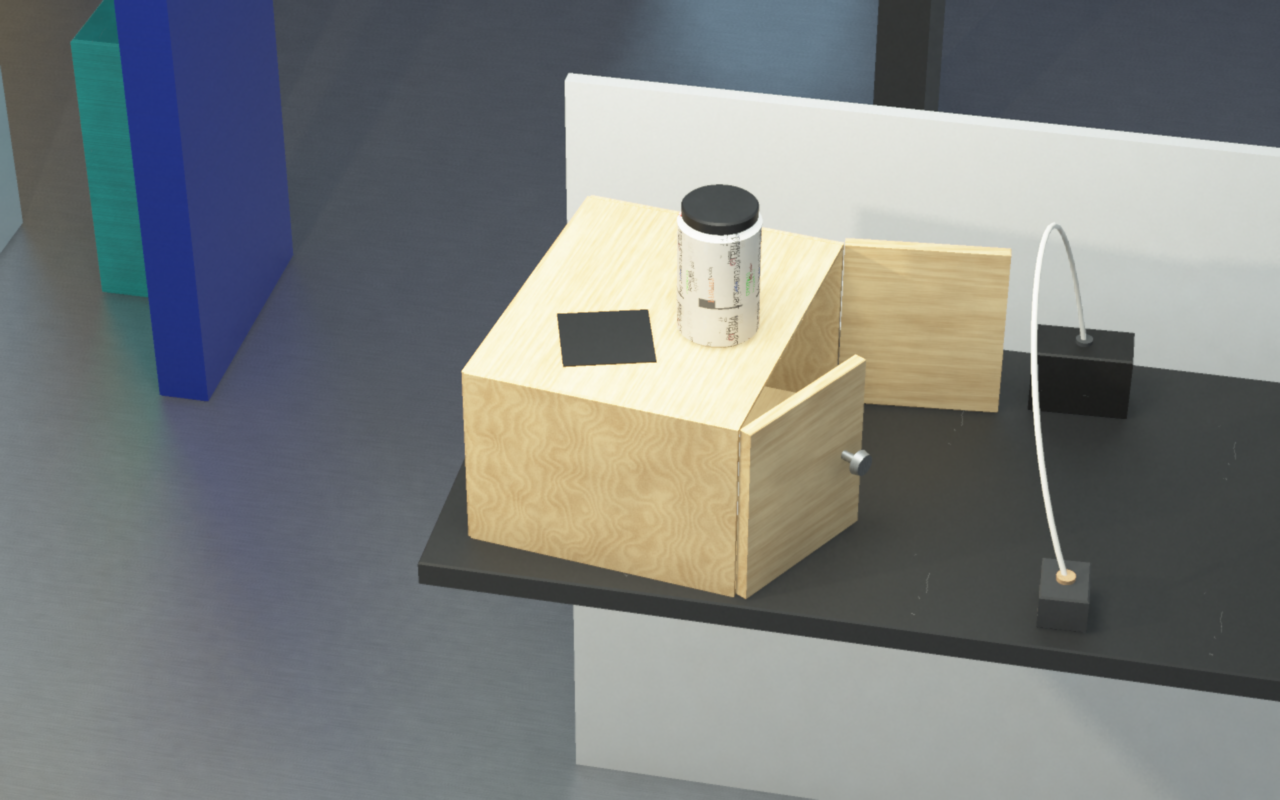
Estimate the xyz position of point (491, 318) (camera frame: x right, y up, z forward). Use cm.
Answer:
(-26.1, 14.3, 509.8)

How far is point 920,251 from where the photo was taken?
123.90 inches

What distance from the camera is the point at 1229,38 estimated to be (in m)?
5.940

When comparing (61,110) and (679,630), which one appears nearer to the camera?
(679,630)

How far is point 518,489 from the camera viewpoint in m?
3.014

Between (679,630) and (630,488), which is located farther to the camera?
(679,630)

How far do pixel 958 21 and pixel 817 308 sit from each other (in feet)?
9.542

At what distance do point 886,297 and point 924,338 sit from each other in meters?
0.067

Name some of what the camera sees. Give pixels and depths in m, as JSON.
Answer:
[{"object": "tile", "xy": [606, 338], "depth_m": 3.001}]

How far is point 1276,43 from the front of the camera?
5.923m

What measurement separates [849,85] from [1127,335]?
8.513 ft

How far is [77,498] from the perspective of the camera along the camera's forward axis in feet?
15.331

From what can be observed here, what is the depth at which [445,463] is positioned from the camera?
4.750 m

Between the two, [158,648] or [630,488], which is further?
[158,648]

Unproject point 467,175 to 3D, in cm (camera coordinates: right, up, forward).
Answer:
(-32.6, 42.4, 549.5)

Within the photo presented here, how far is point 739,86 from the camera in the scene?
5.775 metres

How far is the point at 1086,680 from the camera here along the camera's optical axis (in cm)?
387.7

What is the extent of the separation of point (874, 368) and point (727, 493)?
0.387m
